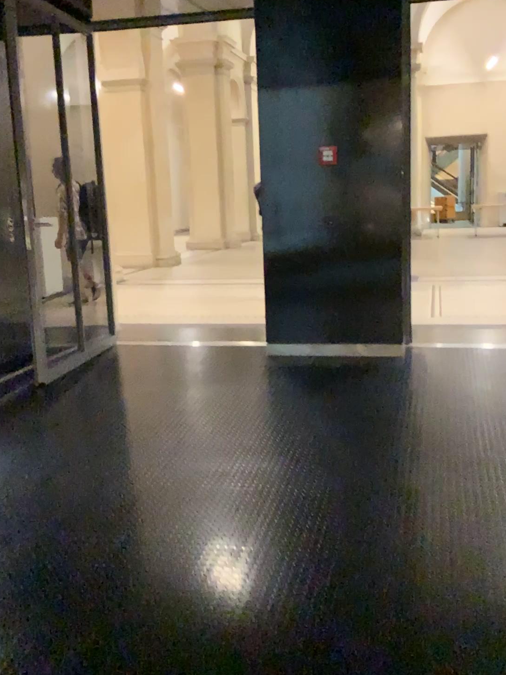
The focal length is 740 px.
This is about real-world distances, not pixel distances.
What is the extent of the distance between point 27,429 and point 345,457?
1.97 metres

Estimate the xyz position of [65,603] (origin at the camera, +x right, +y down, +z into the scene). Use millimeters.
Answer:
(-649, 924, 2632)

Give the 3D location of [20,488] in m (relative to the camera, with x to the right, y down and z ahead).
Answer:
(-1.11, 0.72, 3.59)

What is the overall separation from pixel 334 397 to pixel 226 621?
2237mm

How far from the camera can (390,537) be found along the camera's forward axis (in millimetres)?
2934

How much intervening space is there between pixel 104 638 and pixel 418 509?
4.55ft

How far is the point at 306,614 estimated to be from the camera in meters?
2.49

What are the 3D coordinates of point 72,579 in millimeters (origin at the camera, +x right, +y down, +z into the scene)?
(-661, 887, 2779)

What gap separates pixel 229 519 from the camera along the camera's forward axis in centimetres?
314

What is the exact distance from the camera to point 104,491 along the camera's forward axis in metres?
3.50

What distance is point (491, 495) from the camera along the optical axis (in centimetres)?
320

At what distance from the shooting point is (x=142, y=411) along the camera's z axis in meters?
4.62

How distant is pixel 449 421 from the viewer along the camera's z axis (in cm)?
406

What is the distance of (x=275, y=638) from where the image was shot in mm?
2382

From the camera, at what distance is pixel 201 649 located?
235 cm
